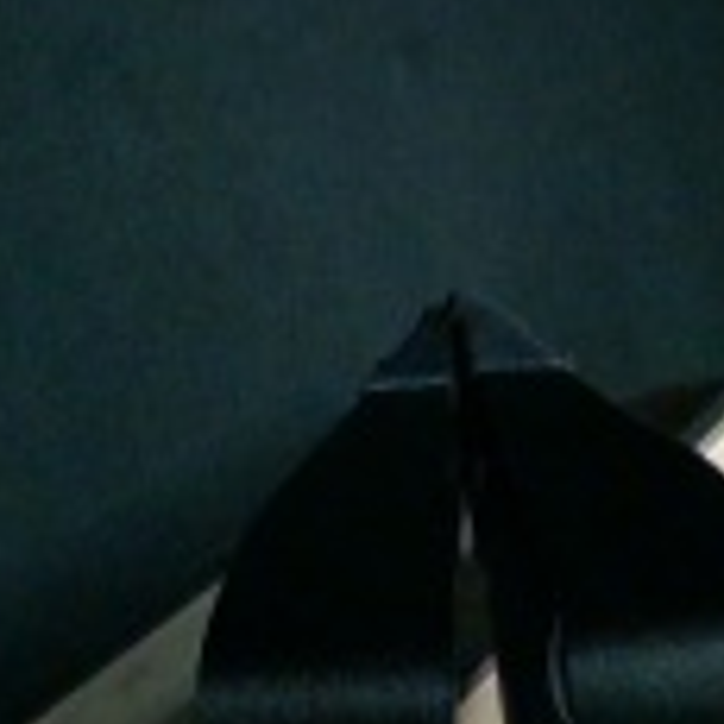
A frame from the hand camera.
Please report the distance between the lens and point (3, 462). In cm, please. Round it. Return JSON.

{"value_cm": 21}

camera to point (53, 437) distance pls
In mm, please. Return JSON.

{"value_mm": 217}

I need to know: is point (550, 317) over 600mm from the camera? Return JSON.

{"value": false}

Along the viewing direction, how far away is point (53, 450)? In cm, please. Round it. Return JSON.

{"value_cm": 22}

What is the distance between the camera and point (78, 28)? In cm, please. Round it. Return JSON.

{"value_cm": 22}

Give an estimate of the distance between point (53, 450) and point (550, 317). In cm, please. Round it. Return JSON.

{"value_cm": 14}

